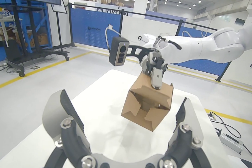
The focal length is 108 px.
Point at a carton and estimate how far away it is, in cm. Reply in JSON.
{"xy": [148, 105], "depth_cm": 20.1}
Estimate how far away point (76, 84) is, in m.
1.638
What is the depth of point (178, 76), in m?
2.680
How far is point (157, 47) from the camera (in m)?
0.321
